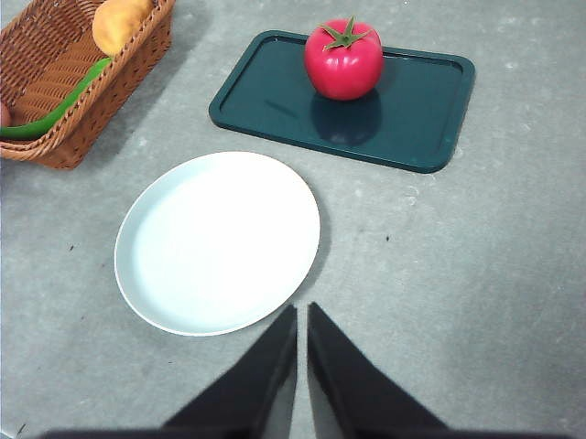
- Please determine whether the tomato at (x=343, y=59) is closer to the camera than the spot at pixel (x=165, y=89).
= yep
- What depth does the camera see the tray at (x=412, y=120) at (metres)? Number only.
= 0.423
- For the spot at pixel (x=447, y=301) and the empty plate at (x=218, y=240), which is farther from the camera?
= empty plate at (x=218, y=240)
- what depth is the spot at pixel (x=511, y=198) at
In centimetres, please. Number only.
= 36.8
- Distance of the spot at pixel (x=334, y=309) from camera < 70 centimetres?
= yep
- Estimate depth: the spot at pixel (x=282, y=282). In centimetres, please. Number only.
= 34.6
